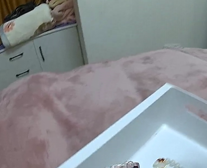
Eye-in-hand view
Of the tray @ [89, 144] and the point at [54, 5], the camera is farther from the point at [54, 5].
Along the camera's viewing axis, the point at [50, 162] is two hundred fifty-seven millimetres out.
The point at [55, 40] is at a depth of one thousand three hundred thirty-eight millimetres.
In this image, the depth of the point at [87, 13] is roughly one thousand four millimetres.
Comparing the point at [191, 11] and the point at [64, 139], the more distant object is the point at [191, 11].
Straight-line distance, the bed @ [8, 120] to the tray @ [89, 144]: two hundred sixty-one millimetres.
